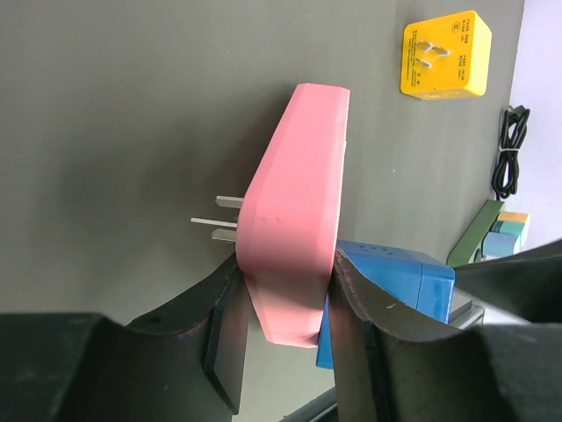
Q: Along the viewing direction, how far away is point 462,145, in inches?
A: 19 in
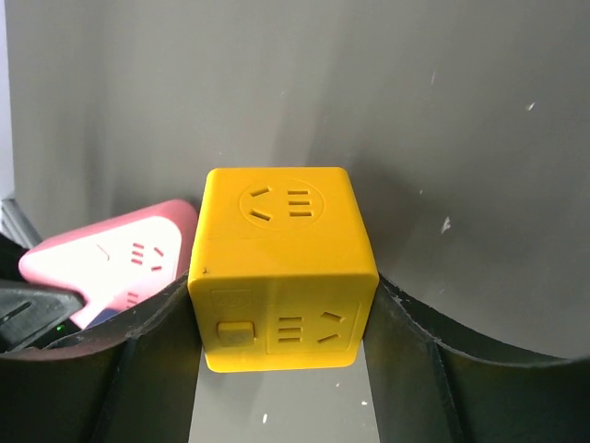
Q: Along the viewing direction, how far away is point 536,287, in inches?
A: 5 in
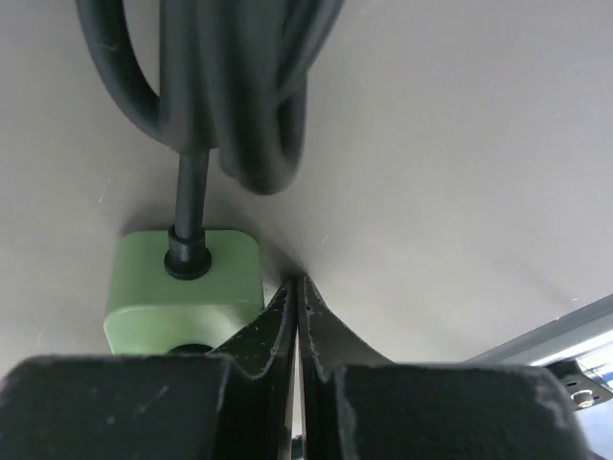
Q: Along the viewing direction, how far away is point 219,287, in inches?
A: 4 in
